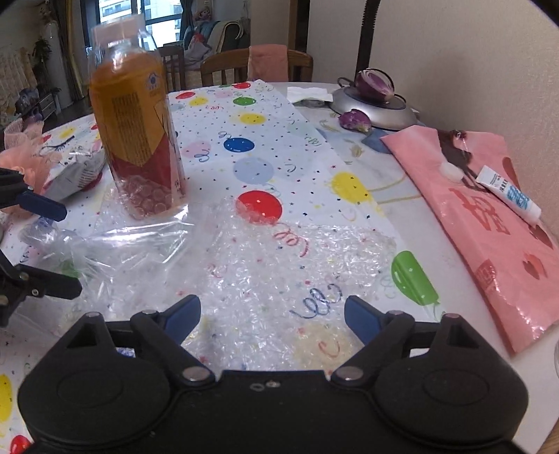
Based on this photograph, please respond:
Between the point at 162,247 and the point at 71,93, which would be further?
the point at 71,93

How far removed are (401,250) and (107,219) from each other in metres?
0.279

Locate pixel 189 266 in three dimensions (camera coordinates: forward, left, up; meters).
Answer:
(0.191, 0.064, -0.022)

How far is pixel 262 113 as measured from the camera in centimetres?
38.8

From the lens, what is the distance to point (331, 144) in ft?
1.067

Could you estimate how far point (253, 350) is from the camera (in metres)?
0.151

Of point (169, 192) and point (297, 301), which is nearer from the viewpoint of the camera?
point (297, 301)

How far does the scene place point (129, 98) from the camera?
5.62 inches

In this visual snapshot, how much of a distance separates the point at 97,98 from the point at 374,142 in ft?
1.122

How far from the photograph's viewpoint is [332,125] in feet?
1.208

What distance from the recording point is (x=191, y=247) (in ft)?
0.671

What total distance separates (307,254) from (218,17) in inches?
140.96

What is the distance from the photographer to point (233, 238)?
21.1 cm

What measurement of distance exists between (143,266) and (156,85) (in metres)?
0.141

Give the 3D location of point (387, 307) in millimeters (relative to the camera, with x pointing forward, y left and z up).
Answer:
(171, -81, -49)

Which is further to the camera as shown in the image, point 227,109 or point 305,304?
point 227,109

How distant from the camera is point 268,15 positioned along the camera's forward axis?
4.475 ft

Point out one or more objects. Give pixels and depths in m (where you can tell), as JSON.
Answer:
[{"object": "bubble wrap", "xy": [279, 257], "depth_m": 0.199}, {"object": "small tube", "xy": [510, 195]}, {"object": "balloon-print tablecloth", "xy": [245, 115], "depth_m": 0.384}, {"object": "glossy pink bag", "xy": [489, 223], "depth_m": 0.211}]
